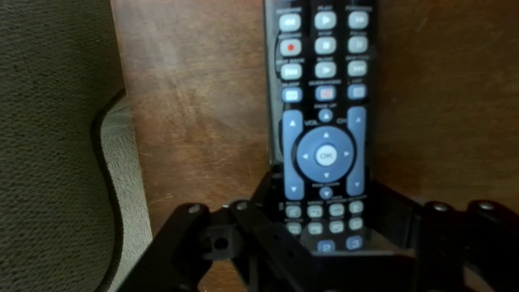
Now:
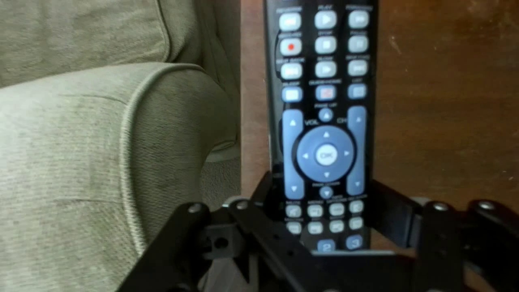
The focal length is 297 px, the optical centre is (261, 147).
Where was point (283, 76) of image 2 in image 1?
moved
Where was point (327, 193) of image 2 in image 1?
moved
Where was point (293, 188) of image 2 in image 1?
moved
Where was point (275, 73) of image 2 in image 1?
moved
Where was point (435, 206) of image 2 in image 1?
on the gripper
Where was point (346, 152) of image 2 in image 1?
moved
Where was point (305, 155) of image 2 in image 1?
moved
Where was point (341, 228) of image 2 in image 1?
moved
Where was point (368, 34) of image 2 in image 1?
moved
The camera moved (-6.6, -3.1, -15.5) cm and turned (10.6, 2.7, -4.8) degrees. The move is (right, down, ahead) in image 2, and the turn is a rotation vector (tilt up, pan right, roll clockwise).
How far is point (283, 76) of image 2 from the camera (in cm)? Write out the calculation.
In image 1: it moved, so can't triangulate
Depth by eye ~ 13.8 cm
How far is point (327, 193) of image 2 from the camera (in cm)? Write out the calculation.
In image 1: it moved, so can't triangulate
Depth by eye ~ 14.7 cm
